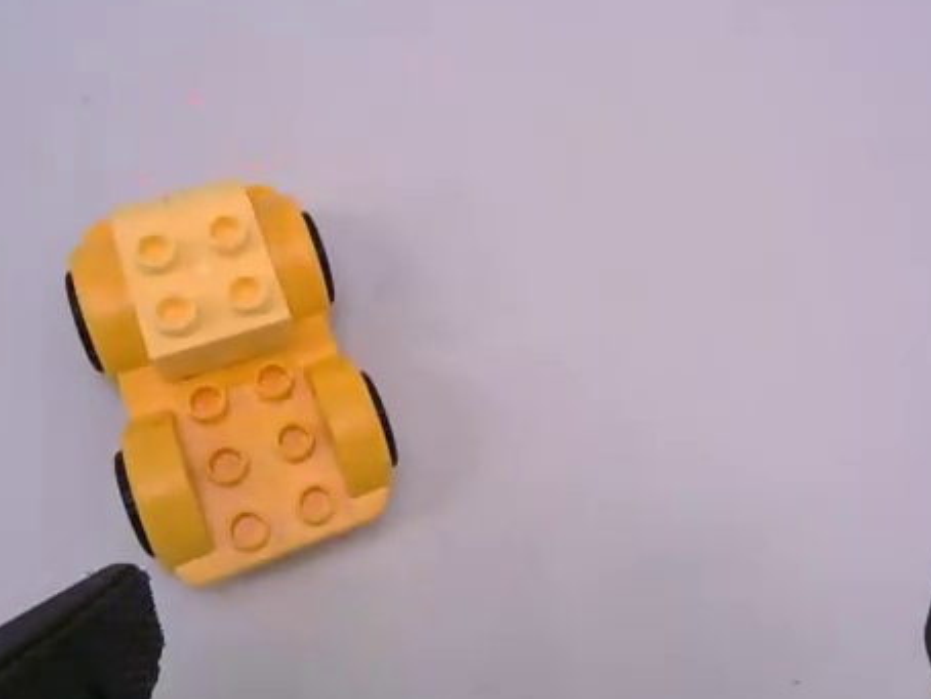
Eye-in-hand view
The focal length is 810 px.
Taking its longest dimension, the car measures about 88 mm.
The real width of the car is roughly 51 mm.
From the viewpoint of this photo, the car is 189 mm away.
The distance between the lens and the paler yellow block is 183 mm.
